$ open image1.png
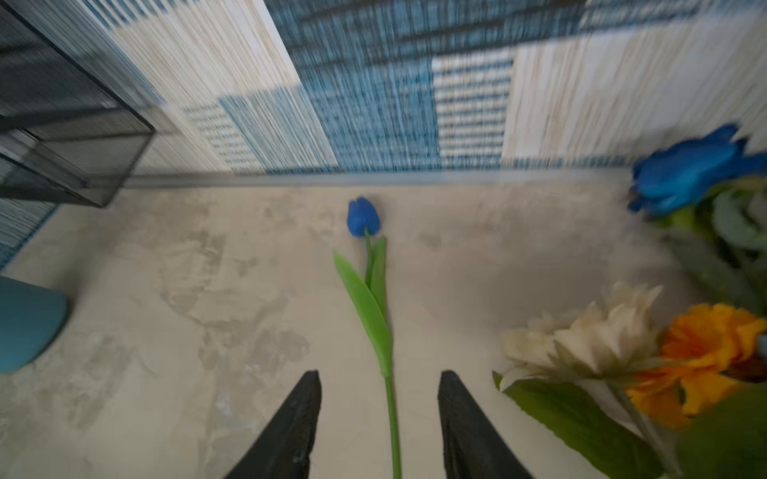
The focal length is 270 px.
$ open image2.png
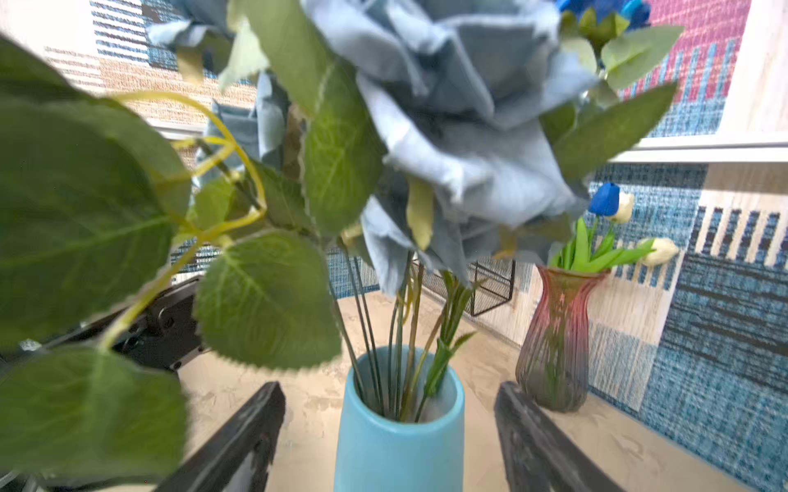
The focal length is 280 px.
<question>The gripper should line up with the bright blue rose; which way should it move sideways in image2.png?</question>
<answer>right</answer>
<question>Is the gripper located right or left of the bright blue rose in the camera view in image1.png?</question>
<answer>left</answer>
